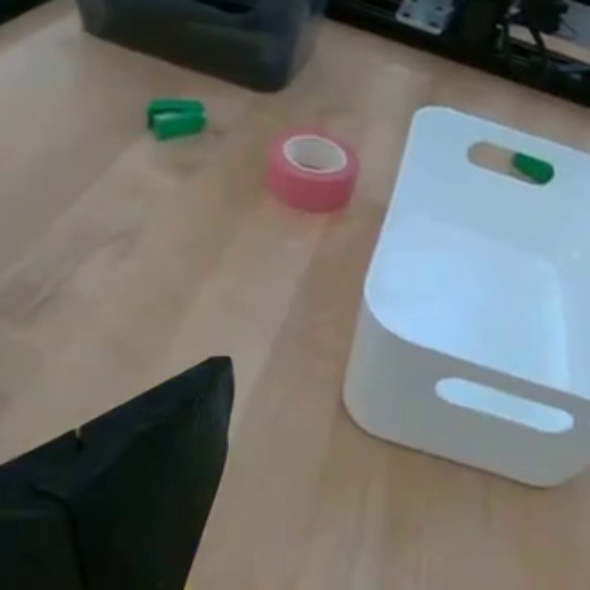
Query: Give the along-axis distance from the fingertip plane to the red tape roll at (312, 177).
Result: 10.9 inches
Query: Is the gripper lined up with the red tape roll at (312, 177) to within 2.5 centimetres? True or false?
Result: False
